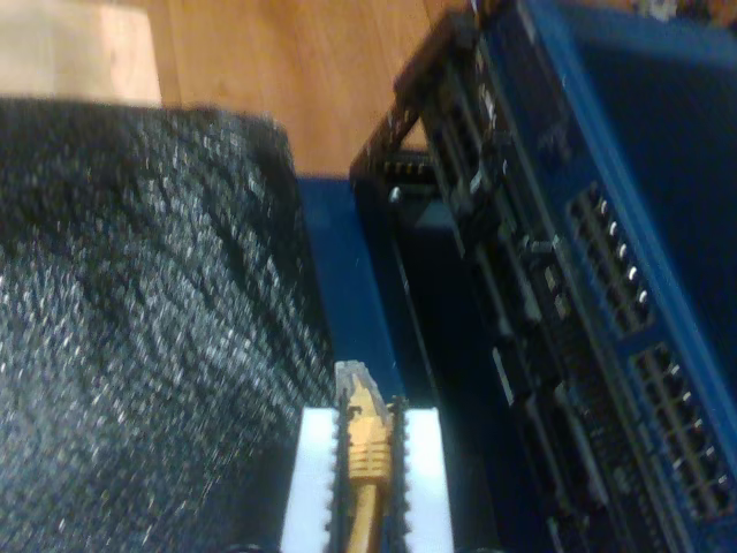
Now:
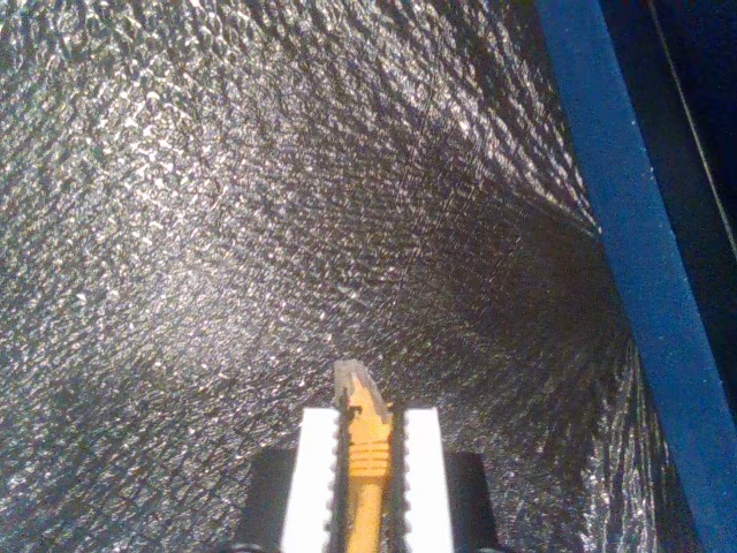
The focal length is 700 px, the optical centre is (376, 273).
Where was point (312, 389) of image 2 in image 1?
out of view
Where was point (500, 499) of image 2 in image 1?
out of view
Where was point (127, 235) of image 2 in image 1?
out of view
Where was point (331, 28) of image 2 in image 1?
[150, 304]
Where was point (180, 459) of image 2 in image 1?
out of view
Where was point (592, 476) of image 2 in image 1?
out of view
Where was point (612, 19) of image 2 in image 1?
[379, 284]
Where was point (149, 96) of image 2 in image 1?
out of view
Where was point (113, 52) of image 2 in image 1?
out of view
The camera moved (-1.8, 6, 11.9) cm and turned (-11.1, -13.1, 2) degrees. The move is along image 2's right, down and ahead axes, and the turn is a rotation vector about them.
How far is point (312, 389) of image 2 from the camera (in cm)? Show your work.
Match in image 1: out of view, so can't triangulate
Estimated depth ≈ 32.7 cm
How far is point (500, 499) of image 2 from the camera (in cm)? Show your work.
Match in image 1: out of view, so can't triangulate
Estimated depth ≈ 33.3 cm
